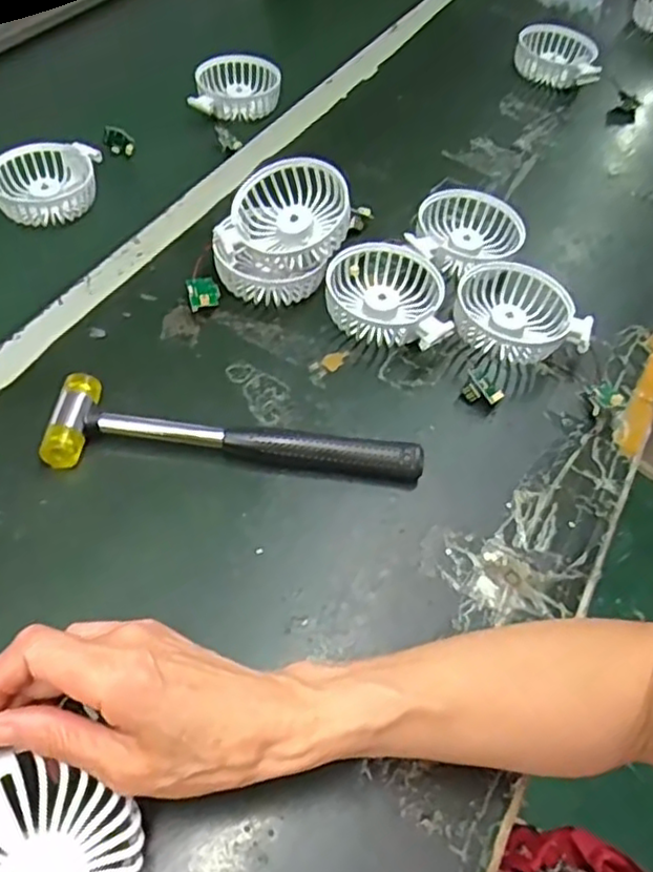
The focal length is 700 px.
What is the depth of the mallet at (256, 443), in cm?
45.5
